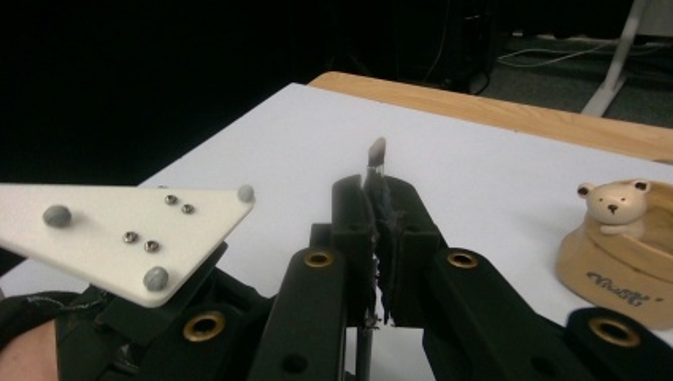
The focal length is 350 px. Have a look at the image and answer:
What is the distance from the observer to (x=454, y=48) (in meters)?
1.552

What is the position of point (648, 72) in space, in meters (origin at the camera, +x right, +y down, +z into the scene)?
(1.396, -0.527, 1.533)

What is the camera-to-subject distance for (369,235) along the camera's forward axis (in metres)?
0.079

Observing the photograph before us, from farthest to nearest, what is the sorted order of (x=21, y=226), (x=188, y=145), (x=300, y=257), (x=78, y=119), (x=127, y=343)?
1. (x=188, y=145)
2. (x=78, y=119)
3. (x=127, y=343)
4. (x=21, y=226)
5. (x=300, y=257)

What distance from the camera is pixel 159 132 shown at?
3.525ft

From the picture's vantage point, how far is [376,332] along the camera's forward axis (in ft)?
0.900

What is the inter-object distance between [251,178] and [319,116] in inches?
6.12

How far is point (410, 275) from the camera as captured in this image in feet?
0.257

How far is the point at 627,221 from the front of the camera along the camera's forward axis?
0.205 metres

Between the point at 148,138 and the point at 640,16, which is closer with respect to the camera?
the point at 148,138

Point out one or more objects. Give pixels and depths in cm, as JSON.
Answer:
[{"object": "holder", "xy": [619, 262], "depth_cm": 21.9}]

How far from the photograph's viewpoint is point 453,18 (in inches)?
56.71

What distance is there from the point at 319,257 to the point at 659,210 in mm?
285

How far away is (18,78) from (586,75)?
2091mm

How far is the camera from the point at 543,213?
328 mm

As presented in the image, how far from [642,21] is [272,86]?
1416mm

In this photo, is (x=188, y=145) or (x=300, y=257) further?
(x=188, y=145)

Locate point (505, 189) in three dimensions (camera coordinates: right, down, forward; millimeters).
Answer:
(177, 0, 360)
